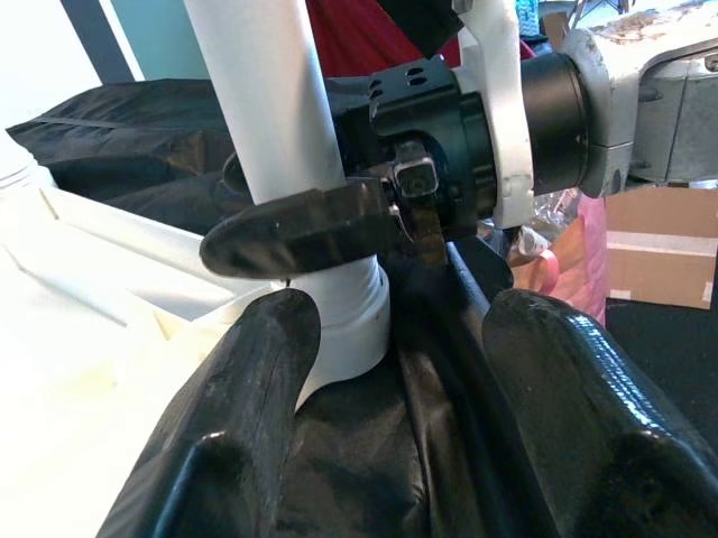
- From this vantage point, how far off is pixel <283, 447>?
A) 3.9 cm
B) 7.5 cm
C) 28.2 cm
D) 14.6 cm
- B
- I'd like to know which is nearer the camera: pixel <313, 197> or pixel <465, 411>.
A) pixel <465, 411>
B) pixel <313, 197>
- B
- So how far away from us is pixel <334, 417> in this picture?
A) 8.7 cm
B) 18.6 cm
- B
